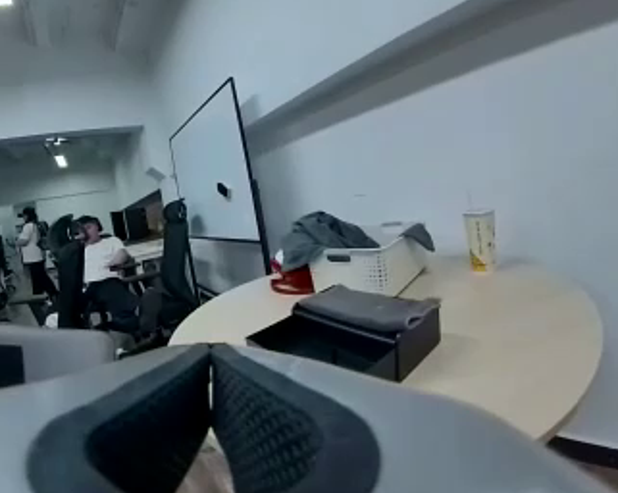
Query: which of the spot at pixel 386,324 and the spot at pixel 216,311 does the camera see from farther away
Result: the spot at pixel 216,311
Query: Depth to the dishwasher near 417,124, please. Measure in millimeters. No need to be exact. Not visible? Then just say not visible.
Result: not visible
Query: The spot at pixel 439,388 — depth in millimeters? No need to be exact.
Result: about 422 mm
